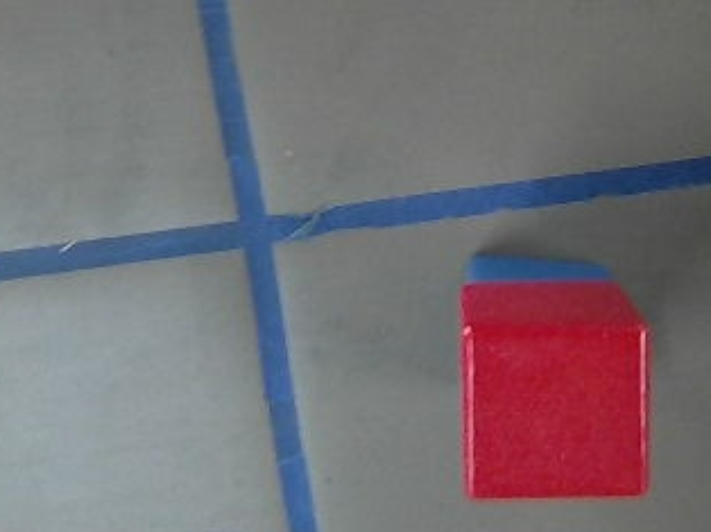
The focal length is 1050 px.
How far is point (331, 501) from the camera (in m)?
0.38
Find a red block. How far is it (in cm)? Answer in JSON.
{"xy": [553, 352], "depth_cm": 27.6}
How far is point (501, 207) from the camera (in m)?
0.37
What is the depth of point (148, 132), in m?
0.36
